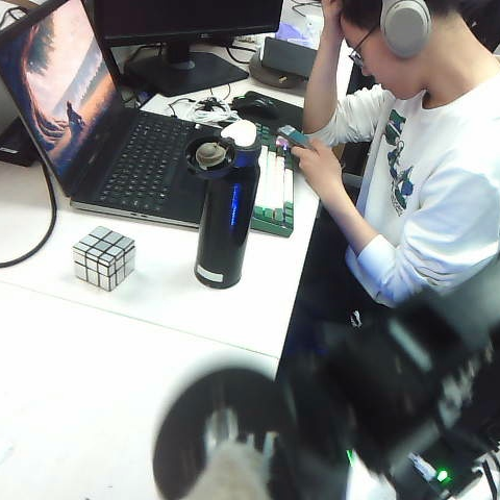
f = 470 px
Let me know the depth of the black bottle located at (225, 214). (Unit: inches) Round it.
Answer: 26 inches
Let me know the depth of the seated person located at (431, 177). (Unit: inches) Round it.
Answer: 33 inches
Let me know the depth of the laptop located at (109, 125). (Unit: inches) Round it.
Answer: 38 inches
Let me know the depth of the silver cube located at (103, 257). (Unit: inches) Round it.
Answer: 25 inches
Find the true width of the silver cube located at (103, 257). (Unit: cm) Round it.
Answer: 9 centimetres
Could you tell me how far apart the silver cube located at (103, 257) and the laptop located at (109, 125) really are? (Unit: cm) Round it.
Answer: 45 centimetres
